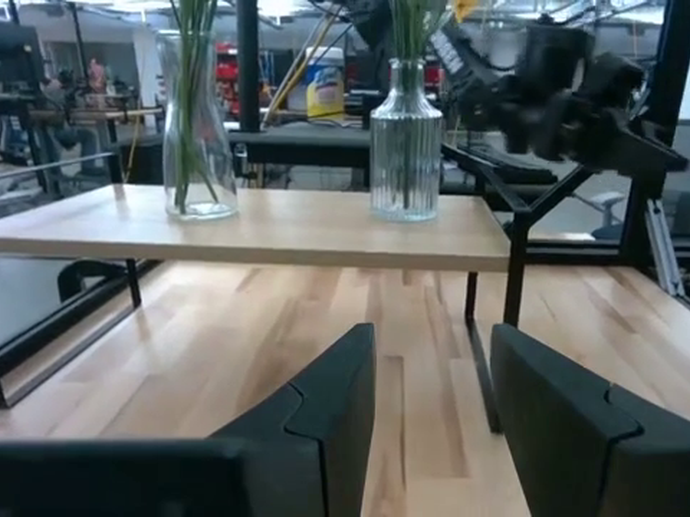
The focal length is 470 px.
Camera distance of the spot at (61, 296) (centimeters)?
Answer:
57.6
How far do you reckon the spot at (503, 108) is from the spot at (398, 297) (centimeters)?
Answer:
26.6
distance camera the spot at (23, 109)
I need it in centimeters.
Answer:
361.8
